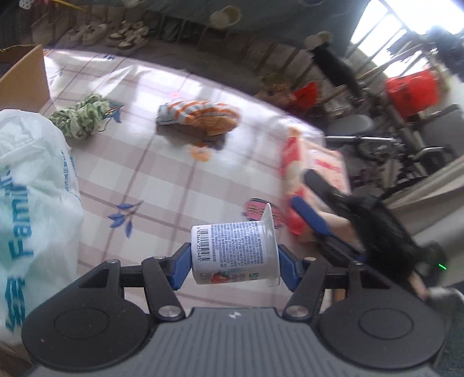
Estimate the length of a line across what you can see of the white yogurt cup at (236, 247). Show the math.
Physical size ≈ 5.2 cm
Opposite edges: (191, 251), (277, 245)
Size in pixels = √((277 - 191)² + (251 - 245)²) = 86 px
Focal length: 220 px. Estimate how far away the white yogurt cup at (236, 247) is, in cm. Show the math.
Distance from the camera = focal length × physical size / size in pixels = 220 × 5.2 / 86 = 13.3 cm
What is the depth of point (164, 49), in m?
1.045
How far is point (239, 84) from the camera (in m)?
1.162
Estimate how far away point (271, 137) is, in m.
0.399
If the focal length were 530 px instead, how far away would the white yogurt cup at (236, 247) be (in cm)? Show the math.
Distance from the camera = focal length × physical size / size in pixels = 530 × 5.2 / 86 = 32.0 cm
